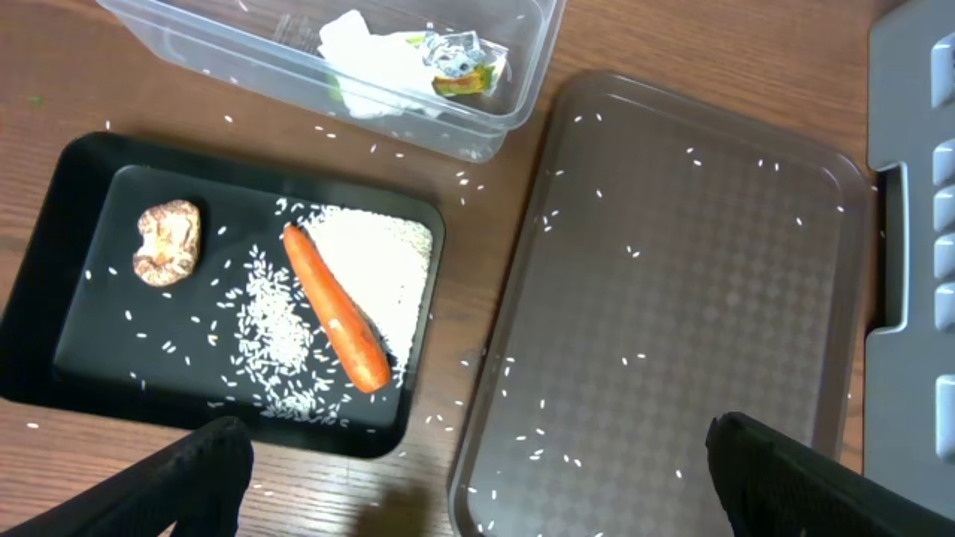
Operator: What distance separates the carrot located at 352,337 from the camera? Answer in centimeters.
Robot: 34.8 cm
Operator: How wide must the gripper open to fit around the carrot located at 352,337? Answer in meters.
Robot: 0.025 m
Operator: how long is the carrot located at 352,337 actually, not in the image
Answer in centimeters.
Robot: 13.7 cm
